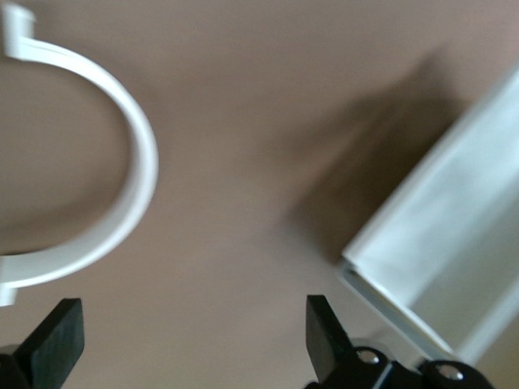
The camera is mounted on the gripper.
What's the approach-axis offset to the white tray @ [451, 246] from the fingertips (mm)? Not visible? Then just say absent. 265 mm
